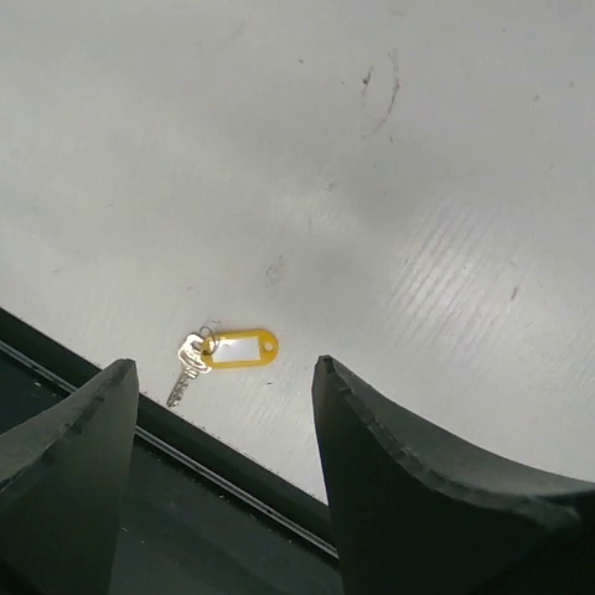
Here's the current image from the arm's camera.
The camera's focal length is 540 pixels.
[request] how far sideways is the yellow tag from the tool tip
Answer in a sentence.
[reply] To line the gripper up with the yellow tag, it needs to move 1.1 centimetres right.
[request] gripper pushed 6 centimetres where it points... still short of the key @ (190,353)?
[reply] yep
[request] The gripper must shift which way to line up with the key @ (190,353), left or right? Answer in a sentence.
[reply] Relative to my fingers, the key @ (190,353) is on my left.
[request] Looking at this photo, what's the depth of the yellow tag? Answer in a sentence.
[reply] In camera coordinates, the yellow tag has a depth of 33.0 centimetres.
